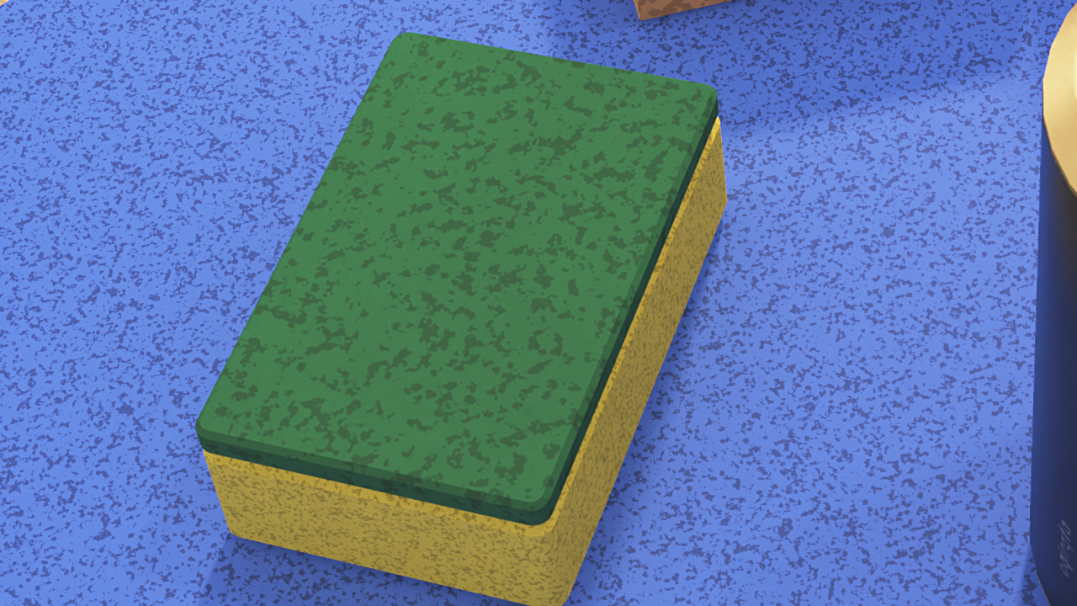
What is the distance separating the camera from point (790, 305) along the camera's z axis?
20.25 inches

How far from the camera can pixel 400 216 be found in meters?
0.496

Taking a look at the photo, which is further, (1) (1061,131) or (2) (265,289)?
(2) (265,289)

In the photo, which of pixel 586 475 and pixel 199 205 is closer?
pixel 586 475

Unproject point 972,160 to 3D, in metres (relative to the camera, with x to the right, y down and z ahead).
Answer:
(0.079, -0.026, 0.531)

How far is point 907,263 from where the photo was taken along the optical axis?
51.7 centimetres

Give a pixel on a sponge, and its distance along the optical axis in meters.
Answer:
(469,318), 0.480 meters

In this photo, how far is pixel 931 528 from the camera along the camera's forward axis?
481 millimetres

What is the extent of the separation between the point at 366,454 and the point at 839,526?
0.080 m

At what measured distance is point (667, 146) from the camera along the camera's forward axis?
1.640ft

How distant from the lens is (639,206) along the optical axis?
0.492 metres

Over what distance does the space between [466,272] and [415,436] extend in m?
0.034

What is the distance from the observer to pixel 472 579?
1.567 ft

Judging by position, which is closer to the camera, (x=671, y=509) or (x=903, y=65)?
(x=671, y=509)

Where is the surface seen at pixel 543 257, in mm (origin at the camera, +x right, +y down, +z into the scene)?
(1, -7, 487)

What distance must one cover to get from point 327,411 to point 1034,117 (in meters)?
0.150

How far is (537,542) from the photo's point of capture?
462mm

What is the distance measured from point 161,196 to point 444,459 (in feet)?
0.365
